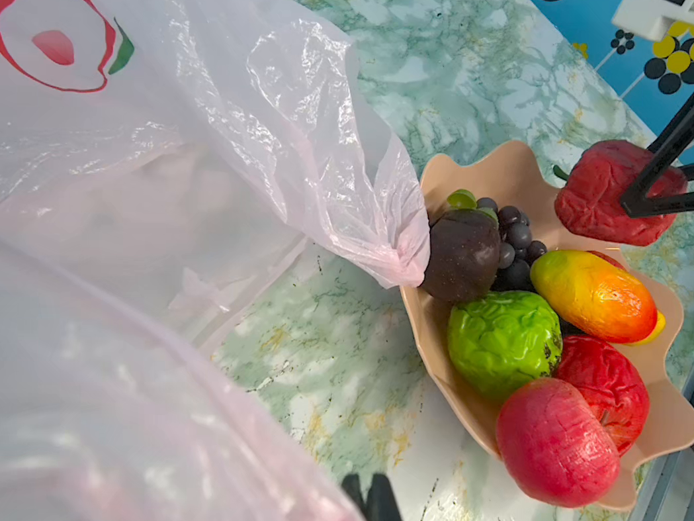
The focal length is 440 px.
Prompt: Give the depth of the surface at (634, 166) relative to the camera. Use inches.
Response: 11 in

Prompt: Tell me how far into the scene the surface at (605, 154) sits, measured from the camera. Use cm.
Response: 30 cm

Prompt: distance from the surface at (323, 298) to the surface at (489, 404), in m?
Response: 0.13 m

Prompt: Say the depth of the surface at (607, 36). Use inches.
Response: 25 in

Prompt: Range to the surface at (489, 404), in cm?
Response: 29 cm

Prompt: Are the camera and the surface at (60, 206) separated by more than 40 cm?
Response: no

